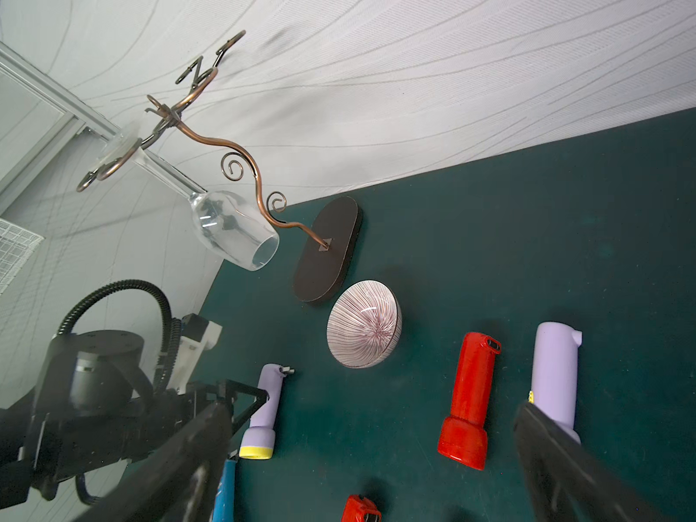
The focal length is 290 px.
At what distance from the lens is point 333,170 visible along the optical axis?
24.72 inches

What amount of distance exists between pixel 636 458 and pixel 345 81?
1.735 ft

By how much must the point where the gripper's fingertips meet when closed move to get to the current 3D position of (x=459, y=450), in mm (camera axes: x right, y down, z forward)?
(102, 122, 185)

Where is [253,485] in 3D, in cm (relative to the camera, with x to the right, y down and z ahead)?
(-13.5, 30.5, 44.2)

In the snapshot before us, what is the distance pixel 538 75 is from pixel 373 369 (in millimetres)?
433

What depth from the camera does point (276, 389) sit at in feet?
1.563

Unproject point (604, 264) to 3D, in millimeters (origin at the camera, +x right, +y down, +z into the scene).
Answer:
(287, 4, 310)

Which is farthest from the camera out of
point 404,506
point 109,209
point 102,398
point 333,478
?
point 109,209

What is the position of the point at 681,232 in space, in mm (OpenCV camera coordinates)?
(348, -28, 283)

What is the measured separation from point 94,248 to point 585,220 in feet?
2.975

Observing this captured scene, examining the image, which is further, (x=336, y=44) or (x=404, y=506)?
(x=336, y=44)

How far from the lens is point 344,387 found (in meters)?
0.429

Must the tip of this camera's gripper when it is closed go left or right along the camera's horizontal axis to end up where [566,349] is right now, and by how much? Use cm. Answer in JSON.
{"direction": "right", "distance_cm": 20.3}

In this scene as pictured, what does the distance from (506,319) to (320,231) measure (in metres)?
0.383

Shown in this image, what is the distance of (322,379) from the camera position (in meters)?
0.457

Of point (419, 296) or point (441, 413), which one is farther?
point (419, 296)

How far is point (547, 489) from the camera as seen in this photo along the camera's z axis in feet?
0.261

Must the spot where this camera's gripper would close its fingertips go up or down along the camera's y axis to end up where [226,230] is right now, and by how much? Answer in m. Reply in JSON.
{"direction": "up", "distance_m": 0.083}

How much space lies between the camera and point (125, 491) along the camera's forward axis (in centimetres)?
7.1

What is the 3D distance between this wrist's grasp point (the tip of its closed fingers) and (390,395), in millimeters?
315

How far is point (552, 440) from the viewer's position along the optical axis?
0.076 meters

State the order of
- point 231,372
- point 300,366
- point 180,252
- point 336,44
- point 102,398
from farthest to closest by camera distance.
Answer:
point 180,252, point 231,372, point 300,366, point 336,44, point 102,398

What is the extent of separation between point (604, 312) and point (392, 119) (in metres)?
0.388

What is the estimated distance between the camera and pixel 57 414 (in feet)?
0.896

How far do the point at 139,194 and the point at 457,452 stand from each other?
32.78 inches

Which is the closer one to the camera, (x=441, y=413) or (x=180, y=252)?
(x=441, y=413)

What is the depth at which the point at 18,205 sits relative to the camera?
595 mm
